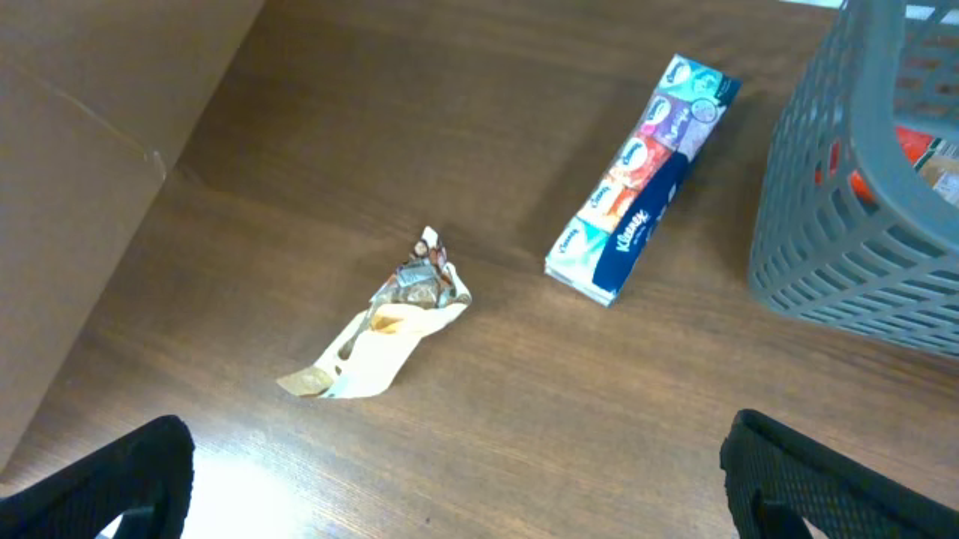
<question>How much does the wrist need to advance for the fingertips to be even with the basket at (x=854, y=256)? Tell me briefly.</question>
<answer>About 189 mm along the axis.</answer>
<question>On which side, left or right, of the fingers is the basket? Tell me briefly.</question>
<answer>right</answer>
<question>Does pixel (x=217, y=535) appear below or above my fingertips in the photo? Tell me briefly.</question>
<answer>Pixel (x=217, y=535) appears below the fingertips in the photo.</answer>
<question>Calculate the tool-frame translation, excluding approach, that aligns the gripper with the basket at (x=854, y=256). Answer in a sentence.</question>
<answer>The gripper should go 221 mm right and 46 mm down.</answer>
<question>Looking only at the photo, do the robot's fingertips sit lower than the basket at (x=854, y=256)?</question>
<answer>Yes.</answer>
